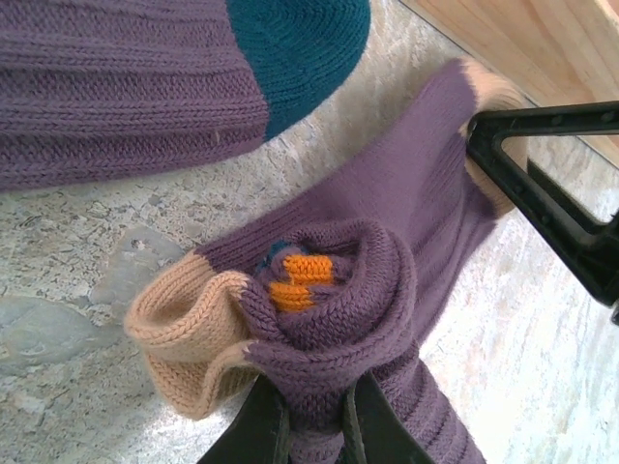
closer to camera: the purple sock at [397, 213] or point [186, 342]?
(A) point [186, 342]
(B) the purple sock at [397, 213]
A
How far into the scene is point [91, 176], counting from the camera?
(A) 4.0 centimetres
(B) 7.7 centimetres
B
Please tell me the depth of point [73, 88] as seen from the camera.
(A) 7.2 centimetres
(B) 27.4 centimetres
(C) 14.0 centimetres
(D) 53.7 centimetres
A
